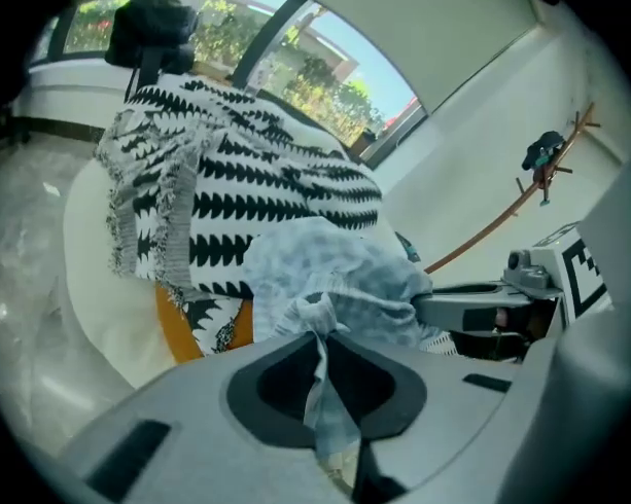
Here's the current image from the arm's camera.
<question>Give me the depth of the point at column 370, row 309. (Unit: centimeters)</question>
<answer>12.6</answer>
<question>Give me the depth of the point at column 367, row 286. (Unit: centimeters)</question>
<answer>13.2</answer>
<question>Give me the depth of the point at column 186, row 214. (Unit: centimeters)</question>
<answer>17.4</answer>
<question>Give me the depth of the point at column 247, row 287. (Unit: centimeters)</question>
<answer>20.5</answer>
<question>Give me the depth of the point at column 394, row 200. (Unit: centimeters)</question>
<answer>83.0</answer>
<question>Give me the depth of the point at column 260, row 215. (Unit: centimeters)</question>
<answer>23.7</answer>
